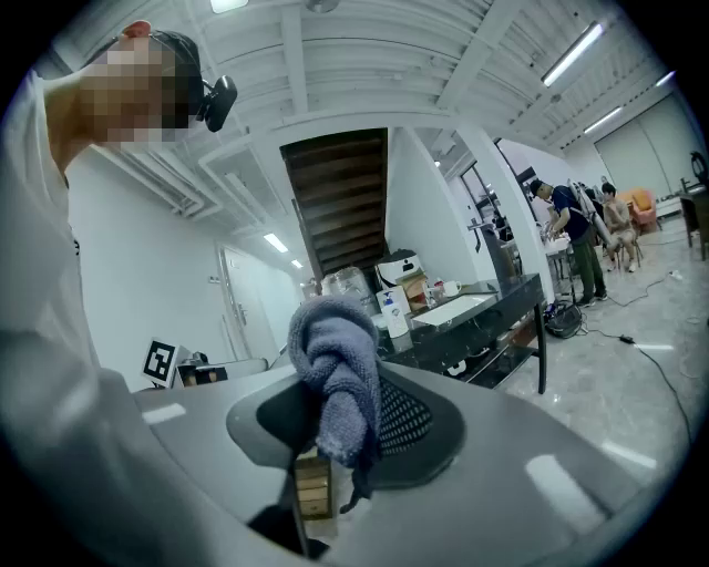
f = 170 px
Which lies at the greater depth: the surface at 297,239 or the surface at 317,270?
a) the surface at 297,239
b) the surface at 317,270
a)
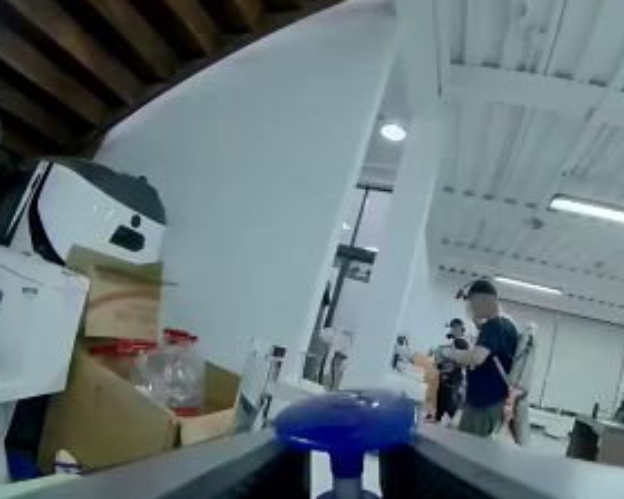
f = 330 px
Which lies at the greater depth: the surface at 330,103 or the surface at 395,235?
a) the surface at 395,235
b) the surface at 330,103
a)
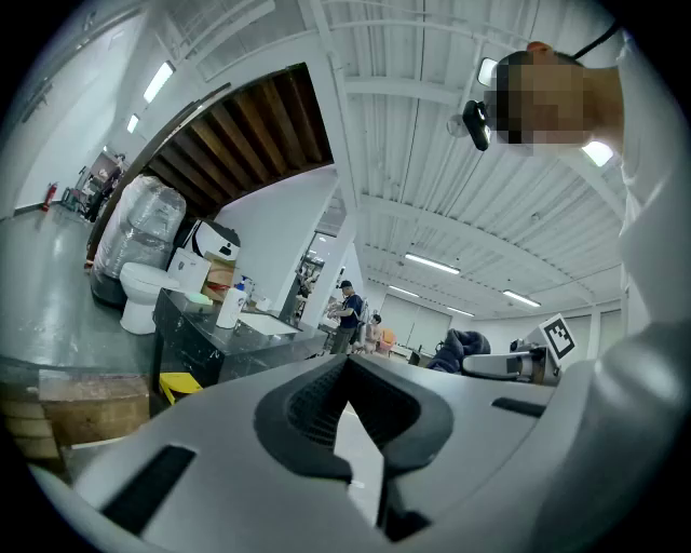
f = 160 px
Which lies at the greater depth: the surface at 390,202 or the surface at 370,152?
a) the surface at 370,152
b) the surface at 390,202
b)
